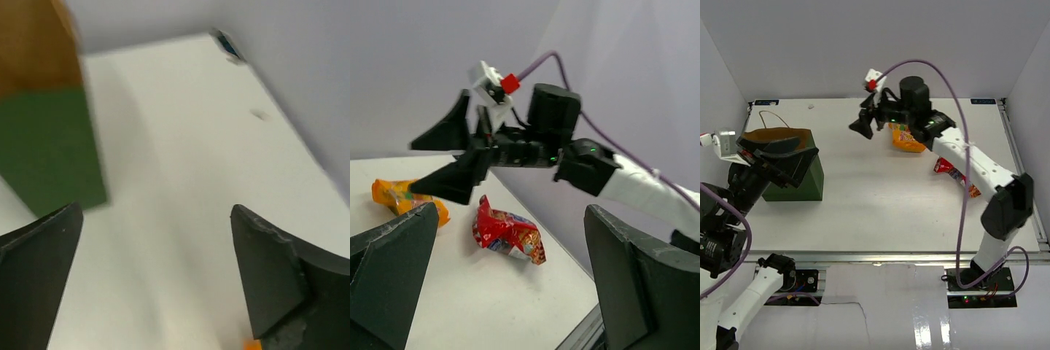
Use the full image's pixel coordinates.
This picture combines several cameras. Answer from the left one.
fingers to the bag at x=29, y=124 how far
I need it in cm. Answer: approx 18.6 cm
